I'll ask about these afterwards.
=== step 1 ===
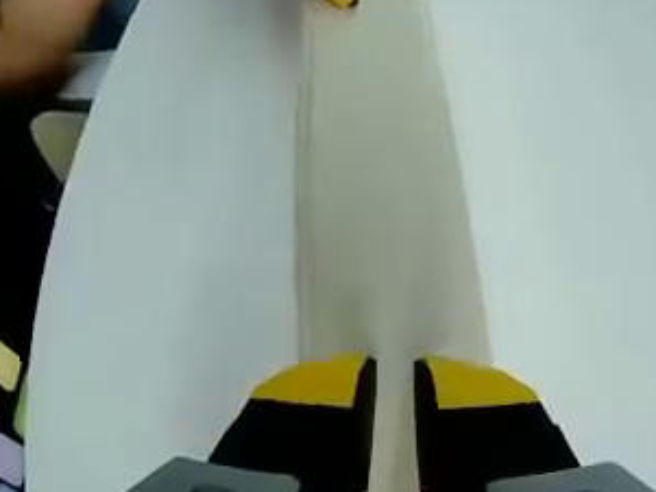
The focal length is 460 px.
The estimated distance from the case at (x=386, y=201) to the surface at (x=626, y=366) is 11 cm.
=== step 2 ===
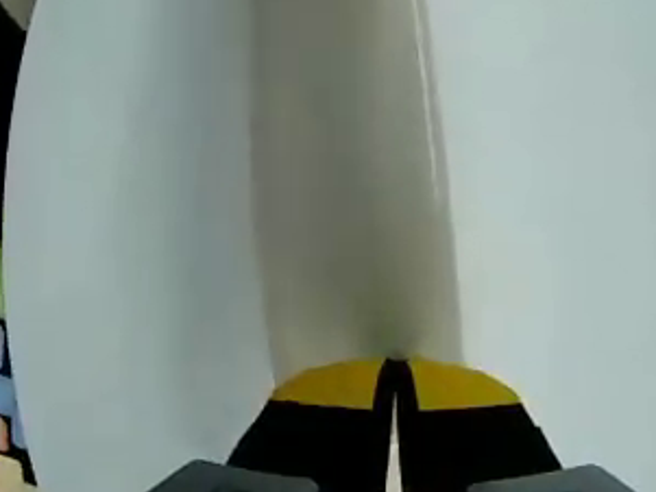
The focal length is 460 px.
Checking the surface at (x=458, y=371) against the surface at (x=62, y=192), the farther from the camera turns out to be the surface at (x=62, y=192).
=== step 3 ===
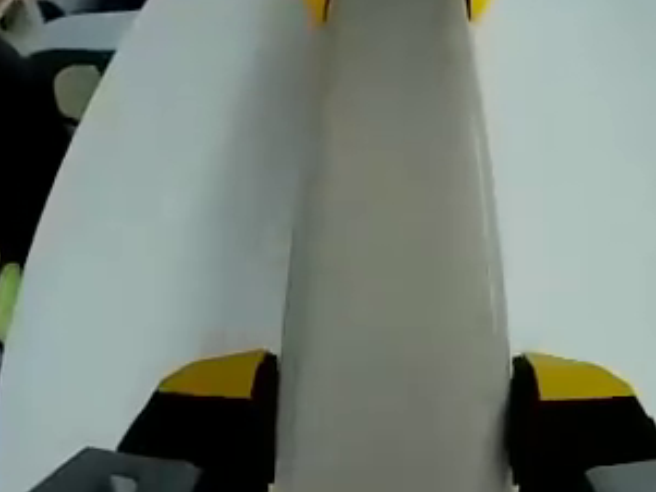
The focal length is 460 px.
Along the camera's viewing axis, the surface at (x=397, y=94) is 13 cm out.
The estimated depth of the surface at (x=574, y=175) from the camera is 17 cm.
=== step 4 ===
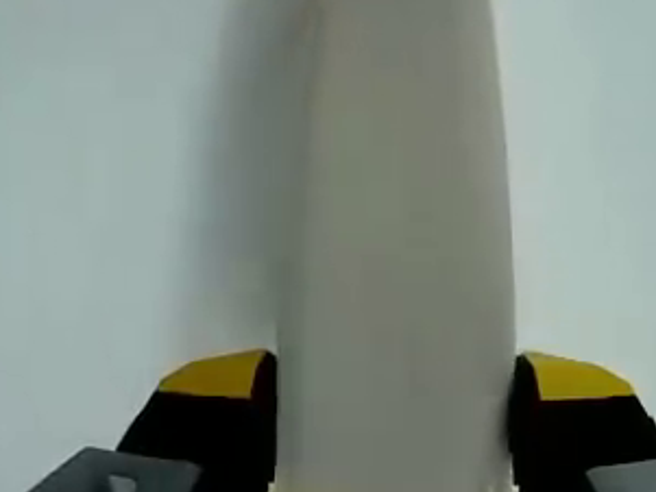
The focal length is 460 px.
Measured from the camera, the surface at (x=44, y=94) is 16 cm away.
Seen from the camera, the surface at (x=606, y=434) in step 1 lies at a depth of 14 cm.
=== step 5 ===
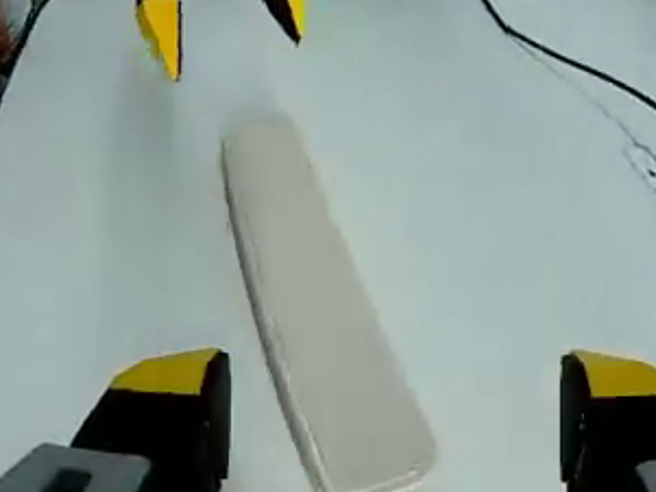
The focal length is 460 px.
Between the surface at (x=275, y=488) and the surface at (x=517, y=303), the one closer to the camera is the surface at (x=275, y=488).
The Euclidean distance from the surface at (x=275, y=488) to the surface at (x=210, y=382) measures 13 cm.
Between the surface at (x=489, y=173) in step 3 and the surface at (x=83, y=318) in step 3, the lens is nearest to the surface at (x=489, y=173) in step 3.
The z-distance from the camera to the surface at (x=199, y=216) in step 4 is 15 cm.
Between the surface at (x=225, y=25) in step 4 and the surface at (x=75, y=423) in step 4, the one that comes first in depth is the surface at (x=75, y=423) in step 4.
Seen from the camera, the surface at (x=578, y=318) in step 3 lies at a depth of 15 cm.
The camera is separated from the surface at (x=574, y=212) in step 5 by 33 cm.
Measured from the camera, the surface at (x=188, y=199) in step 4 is 15 cm away.
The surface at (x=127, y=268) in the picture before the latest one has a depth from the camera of 15 cm.
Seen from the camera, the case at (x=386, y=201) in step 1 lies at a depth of 16 cm.
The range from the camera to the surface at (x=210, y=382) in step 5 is 10 cm.
